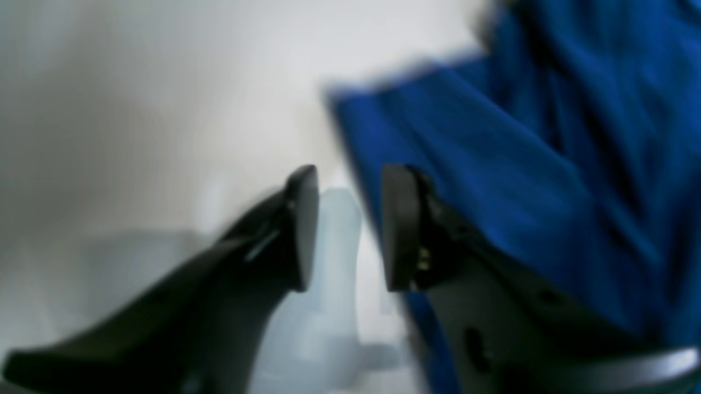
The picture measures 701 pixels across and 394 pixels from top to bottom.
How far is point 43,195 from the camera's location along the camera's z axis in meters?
0.128

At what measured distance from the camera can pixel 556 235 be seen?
0.154 meters

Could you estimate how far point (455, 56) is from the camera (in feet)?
0.528

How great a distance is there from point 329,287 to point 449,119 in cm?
10.6

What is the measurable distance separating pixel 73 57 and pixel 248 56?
0.081 meters

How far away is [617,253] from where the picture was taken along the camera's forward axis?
157 mm

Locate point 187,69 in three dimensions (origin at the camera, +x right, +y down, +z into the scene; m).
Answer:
(-0.082, -0.064, 0.144)

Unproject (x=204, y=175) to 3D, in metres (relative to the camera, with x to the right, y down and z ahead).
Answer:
(-0.071, -0.011, 0.139)

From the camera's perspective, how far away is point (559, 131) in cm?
16.4

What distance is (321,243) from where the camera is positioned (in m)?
0.144

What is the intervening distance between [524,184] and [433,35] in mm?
94

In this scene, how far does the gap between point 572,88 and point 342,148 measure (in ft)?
0.434

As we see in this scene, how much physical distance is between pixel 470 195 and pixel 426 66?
7.2 cm

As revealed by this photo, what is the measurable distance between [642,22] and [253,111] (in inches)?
9.14

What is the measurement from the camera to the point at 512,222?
0.154 meters

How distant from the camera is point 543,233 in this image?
154 mm

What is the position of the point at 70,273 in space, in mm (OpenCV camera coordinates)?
(-124, 32, 127)

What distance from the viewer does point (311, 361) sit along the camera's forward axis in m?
0.138
